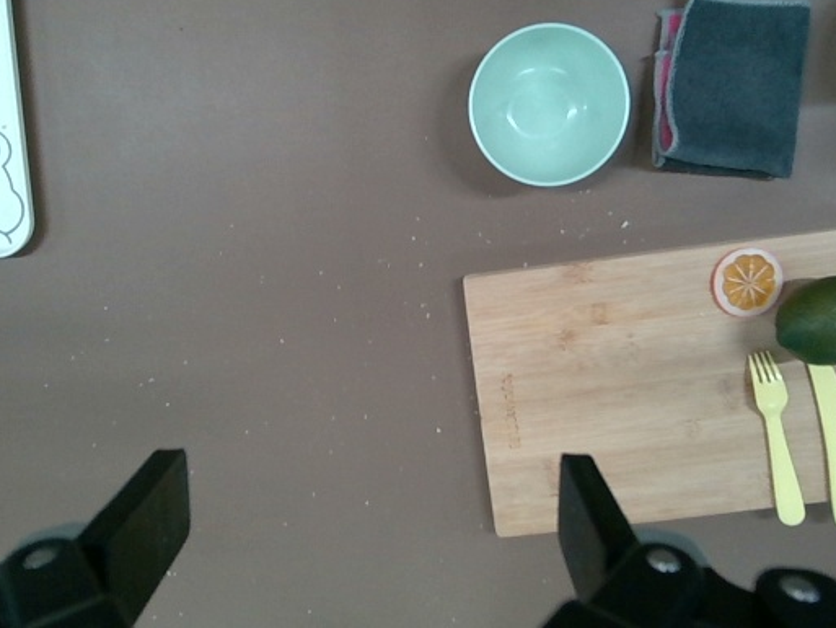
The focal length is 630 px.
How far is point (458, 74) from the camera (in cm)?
52.4
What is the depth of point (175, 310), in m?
0.561
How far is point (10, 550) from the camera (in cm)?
59.6
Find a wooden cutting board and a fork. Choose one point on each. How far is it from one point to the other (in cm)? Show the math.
Wooden cutting board: at (610, 359), depth ~ 53.3 cm
Fork: at (770, 390), depth ~ 52.1 cm
Gap across the image ~ 13.3 cm
Depth gap = 53.3 - 52.1 = 1.2 cm
Distance = sqrt(gap across the image**2 + depth gap**2) = sqrt(13.3**2 + 1.2**2) = 13.4 cm
